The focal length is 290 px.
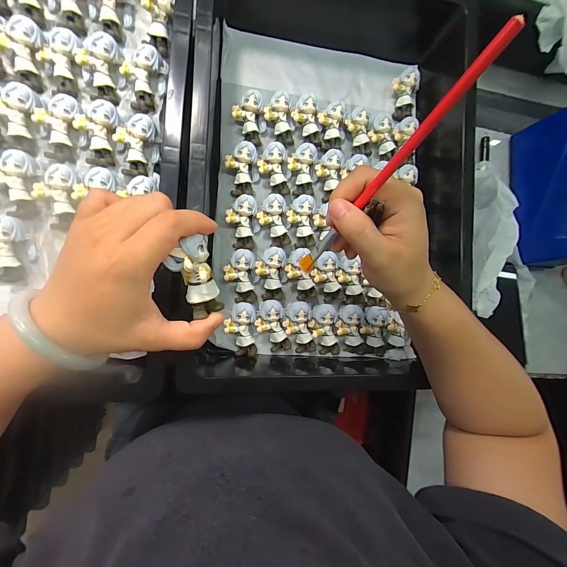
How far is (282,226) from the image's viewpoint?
0.355 meters

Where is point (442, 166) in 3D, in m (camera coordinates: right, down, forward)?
(0.208, -0.153, 0.380)

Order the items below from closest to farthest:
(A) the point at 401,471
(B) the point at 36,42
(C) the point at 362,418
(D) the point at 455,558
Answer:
(D) the point at 455,558, (B) the point at 36,42, (A) the point at 401,471, (C) the point at 362,418

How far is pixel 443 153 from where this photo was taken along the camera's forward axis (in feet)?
1.253

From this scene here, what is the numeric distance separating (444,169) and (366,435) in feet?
1.979

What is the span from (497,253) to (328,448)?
0.292m

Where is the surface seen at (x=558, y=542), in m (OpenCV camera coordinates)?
(0.183, 0.172, 0.193)

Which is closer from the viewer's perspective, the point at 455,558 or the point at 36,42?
the point at 455,558

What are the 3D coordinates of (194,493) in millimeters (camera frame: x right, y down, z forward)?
(-60, 141, 194)

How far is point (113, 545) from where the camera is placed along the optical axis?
16.4cm

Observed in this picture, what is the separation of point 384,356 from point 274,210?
0.230m

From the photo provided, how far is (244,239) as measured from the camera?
0.351 m

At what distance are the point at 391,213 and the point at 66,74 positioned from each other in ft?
1.136

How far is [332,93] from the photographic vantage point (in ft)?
1.254

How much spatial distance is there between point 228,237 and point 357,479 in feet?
0.909

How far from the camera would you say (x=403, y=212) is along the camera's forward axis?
183mm

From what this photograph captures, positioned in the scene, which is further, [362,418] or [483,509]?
[362,418]

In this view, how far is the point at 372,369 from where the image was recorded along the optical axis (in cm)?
37.1

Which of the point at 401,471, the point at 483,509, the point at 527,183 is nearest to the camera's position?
the point at 483,509

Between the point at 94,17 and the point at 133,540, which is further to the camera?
the point at 94,17

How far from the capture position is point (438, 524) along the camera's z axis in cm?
21.7

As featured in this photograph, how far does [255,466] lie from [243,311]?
0.158 meters

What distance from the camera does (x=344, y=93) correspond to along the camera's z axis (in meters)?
0.386
